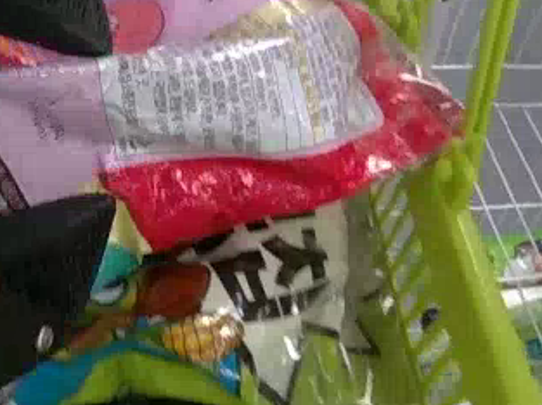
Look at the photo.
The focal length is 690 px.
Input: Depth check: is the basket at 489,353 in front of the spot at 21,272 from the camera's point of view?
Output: No
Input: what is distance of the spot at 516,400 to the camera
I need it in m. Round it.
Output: Roughly 0.21 metres
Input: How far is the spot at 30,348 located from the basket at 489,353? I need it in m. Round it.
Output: Roughly 0.14 metres
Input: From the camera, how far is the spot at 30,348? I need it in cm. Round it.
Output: Roughly 16 centimetres
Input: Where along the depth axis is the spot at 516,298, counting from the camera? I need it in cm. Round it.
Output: Roughly 70 centimetres
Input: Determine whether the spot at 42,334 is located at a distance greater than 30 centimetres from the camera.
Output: No
